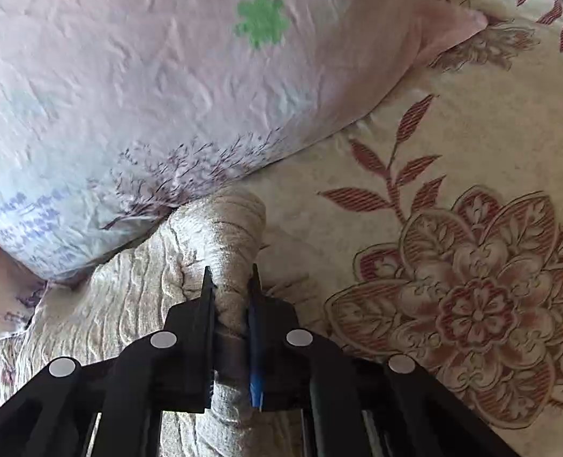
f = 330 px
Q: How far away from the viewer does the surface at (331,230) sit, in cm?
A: ~19 cm
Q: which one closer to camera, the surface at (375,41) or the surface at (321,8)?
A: The surface at (321,8)
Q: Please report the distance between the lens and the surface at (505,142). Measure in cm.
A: ~16 cm
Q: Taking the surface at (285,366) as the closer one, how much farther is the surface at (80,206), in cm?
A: ~10 cm
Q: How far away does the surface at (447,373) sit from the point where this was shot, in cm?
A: ~13 cm
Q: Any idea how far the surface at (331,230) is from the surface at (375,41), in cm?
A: ~11 cm
